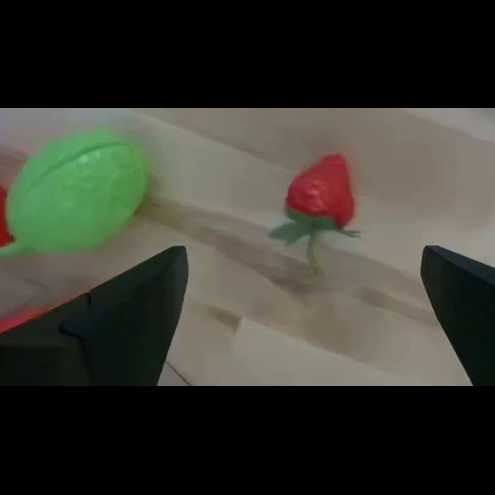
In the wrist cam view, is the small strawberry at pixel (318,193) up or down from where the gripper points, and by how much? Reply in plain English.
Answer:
Just 0.7 cm up.
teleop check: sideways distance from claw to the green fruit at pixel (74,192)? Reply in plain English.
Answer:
9.8 cm to the left, more or less.
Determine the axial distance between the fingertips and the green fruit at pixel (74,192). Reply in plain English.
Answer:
Approximately 4.4 cm.
